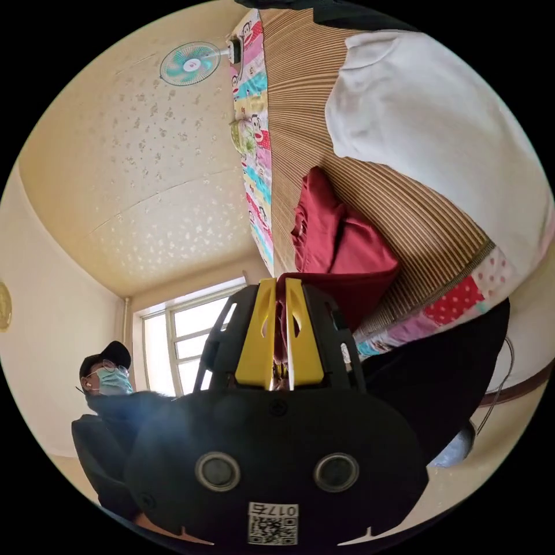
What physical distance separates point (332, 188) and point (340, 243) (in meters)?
0.137

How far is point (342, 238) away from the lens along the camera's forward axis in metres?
0.349

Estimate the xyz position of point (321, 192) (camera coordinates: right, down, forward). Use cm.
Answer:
(11.1, -22.0, 34.4)

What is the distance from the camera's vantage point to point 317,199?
1.155 ft

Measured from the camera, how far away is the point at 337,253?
384mm

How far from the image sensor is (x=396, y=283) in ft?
0.822

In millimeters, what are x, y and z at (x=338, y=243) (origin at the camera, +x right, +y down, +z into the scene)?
(154, -100, 370)

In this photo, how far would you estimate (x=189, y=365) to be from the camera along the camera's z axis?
6.229 feet

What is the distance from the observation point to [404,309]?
240 millimetres

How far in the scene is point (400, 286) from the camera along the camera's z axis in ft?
0.798

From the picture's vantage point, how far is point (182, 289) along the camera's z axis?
2131 mm

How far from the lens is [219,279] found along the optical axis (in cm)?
218.7

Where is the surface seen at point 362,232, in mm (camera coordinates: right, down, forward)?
(175, -106, 290)

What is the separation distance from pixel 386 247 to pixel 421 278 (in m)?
0.083
